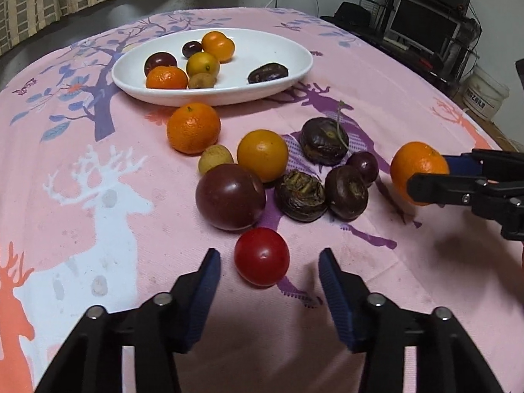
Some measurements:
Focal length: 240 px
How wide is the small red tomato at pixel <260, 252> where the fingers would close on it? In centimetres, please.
2.9 cm.

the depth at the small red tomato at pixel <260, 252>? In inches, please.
4.6 in.

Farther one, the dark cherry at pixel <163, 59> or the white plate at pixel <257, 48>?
The white plate.

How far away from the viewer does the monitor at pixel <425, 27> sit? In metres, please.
0.918 m.

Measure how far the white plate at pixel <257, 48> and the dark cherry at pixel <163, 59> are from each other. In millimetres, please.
170 mm.

